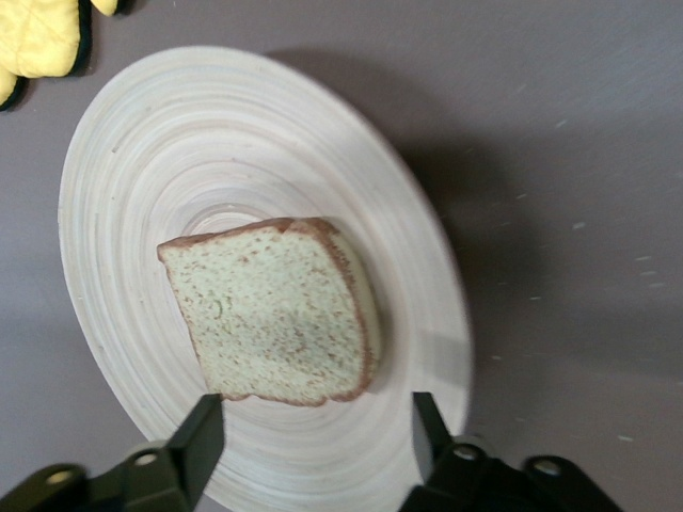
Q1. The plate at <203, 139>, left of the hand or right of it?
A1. Left!

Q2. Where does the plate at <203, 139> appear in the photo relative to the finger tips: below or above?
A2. The plate at <203, 139> appears above the finger tips in the photo.

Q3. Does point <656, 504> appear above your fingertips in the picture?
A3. No.

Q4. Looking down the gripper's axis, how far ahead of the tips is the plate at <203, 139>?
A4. 85 mm more.

